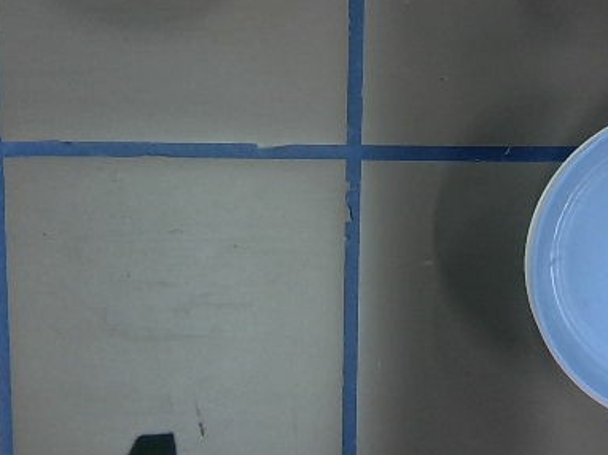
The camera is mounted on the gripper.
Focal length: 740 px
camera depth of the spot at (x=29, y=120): 50.5 cm
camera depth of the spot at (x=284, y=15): 47.9 cm
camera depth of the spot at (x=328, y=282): 50.8 cm
